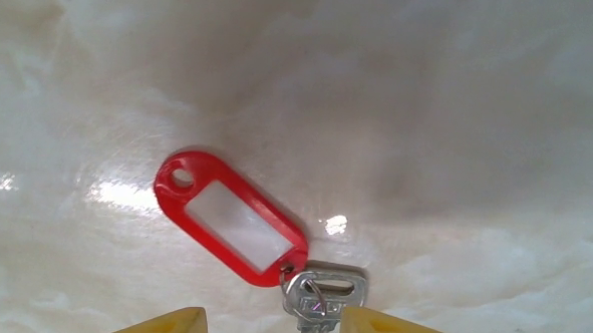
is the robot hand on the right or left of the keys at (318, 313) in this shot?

left

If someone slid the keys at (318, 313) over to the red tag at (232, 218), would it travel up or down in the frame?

up

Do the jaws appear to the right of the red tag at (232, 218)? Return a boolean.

true

